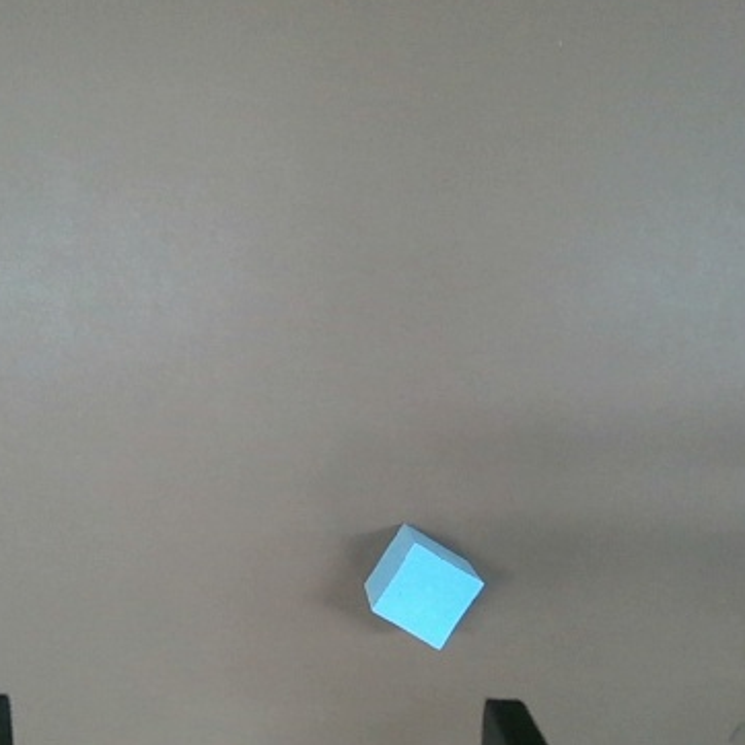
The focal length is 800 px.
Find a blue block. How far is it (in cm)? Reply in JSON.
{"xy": [420, 587], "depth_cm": 57.2}
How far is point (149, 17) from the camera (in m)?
0.587
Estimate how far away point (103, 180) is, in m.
0.602
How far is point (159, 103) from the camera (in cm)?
59.5
